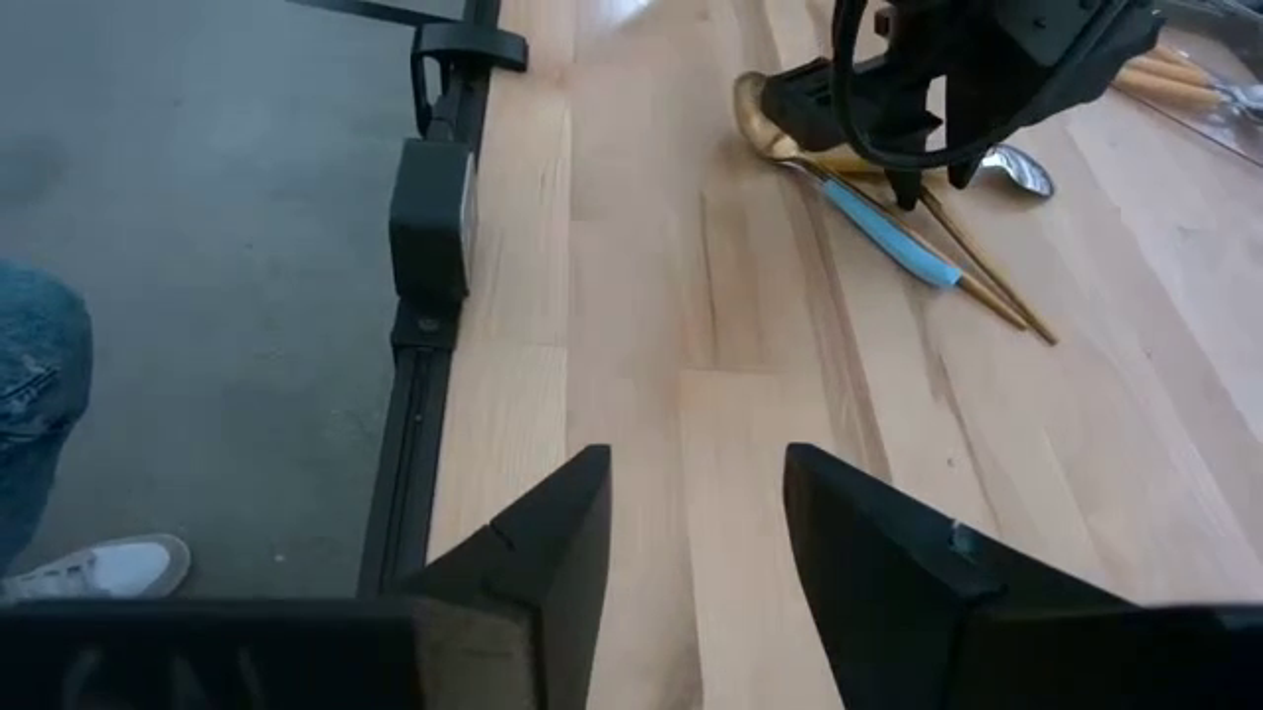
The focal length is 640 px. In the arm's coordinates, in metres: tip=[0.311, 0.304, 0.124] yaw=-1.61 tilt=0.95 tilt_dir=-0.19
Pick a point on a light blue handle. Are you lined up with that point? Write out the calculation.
Light blue handle: pixel (932, 269)
Going straight down, the gripper lands at: (595, 611)
Gap right in the image ≈ 0.171 m
Gap up in the image ≈ 0.176 m
Image right, in the arm's axes = (cos(yaw), sin(yaw)) = (cos(-1.61), sin(-1.61)) = (-0.039, -0.999)
Image up, in the arm's axes = (-sin(yaw), cos(yaw)) = (0.999, -0.039)
Move = gap right × image right + gap up × image up = 0.171 × (-0.039, -0.999) + 0.176 × (0.999, -0.039) = (0.169, -0.178) m
Target = tip + move = (0.311, 0.304) + (0.169, -0.178) = (0.480, 0.126) m
Distance to move = √(0.169² + (-0.178)²) = 0.245 m
Lined up (within 0.02 m)? 0.245 ≥ 0.02, so no
